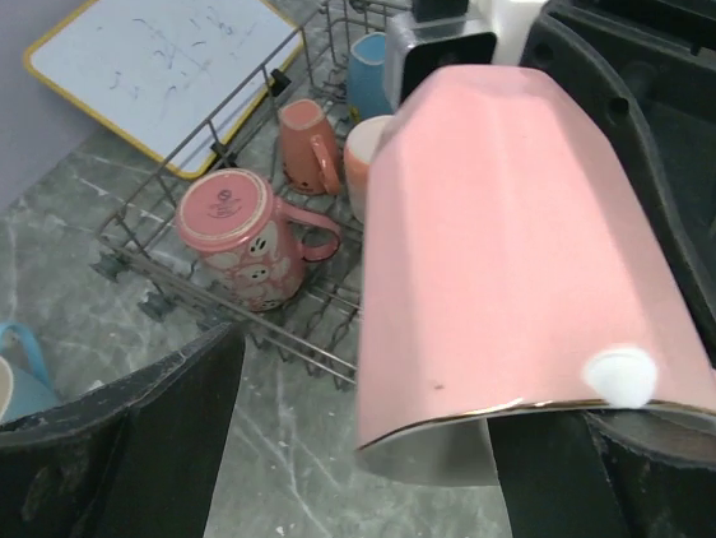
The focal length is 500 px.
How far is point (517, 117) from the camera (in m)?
0.12
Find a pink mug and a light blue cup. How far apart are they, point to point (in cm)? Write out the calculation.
Pink mug: at (232, 219), depth ≈ 40.7 cm
Light blue cup: at (368, 102), depth ≈ 55.9 cm
Offset across the image ≈ 18.6 cm
Depth offset = 55.9 − 40.7 = 15.2 cm
Total distance = √(offset across the image² + depth offset²) = √(18.6² + 15.2²) = 24.0 cm
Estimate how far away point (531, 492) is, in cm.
11.0
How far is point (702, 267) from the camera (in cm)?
13.3
